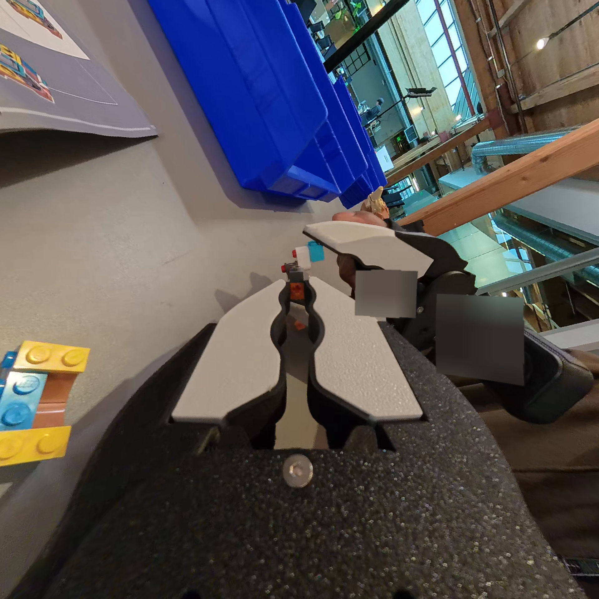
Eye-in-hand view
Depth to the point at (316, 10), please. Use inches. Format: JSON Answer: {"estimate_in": 186.9}
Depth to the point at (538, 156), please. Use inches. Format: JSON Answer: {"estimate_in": 51.9}
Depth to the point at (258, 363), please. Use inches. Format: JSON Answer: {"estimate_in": 3.1}
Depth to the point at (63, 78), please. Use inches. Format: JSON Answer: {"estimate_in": 4.7}
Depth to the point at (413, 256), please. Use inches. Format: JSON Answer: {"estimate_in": 6.6}
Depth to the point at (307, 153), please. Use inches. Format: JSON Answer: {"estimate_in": 15.5}
